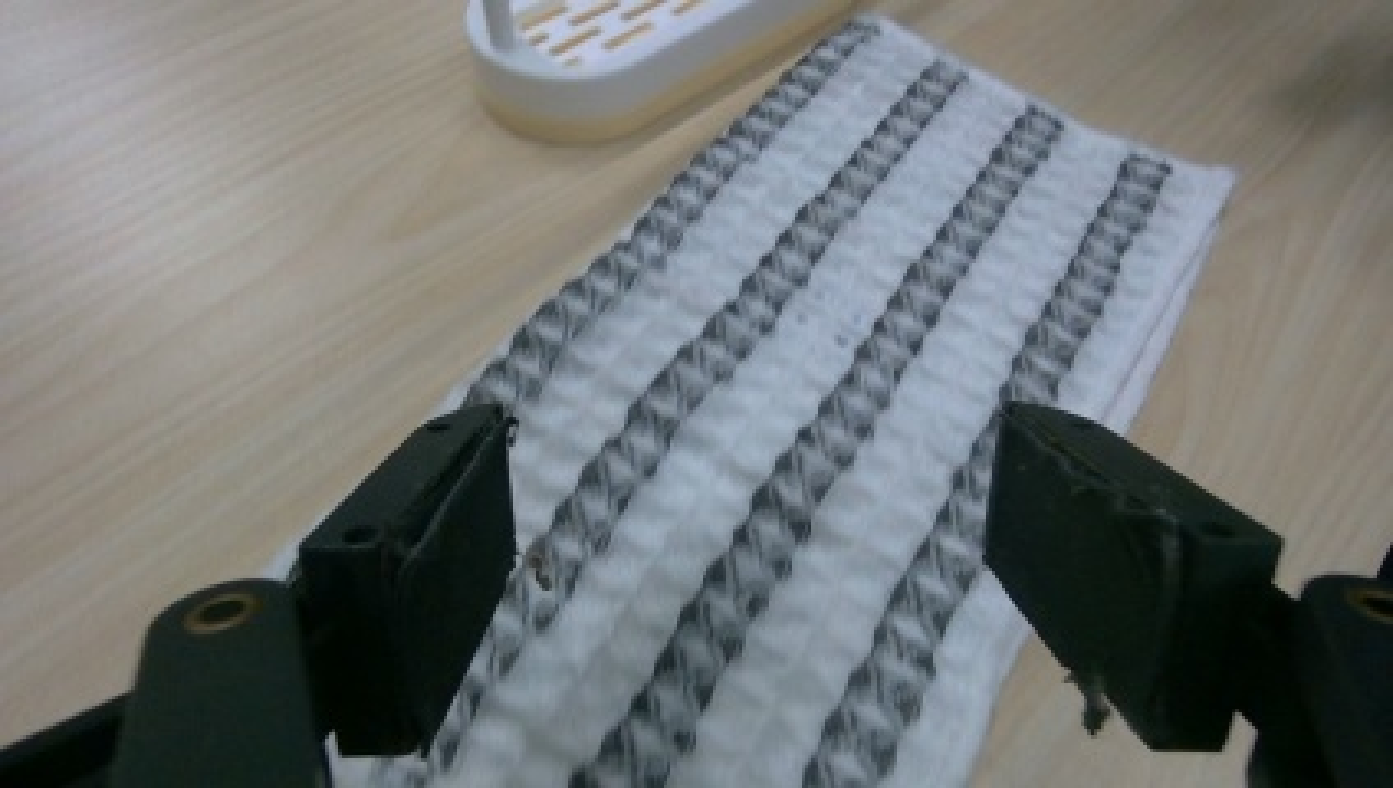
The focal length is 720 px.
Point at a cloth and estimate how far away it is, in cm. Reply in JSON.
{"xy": [914, 254], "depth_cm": 20.7}
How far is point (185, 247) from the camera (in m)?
0.197
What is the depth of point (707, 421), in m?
0.177
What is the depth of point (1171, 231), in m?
0.215
